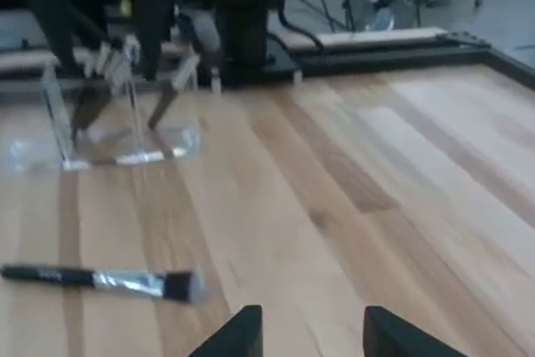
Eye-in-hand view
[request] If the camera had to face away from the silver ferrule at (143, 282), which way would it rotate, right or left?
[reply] right
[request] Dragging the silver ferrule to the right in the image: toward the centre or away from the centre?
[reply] toward the centre
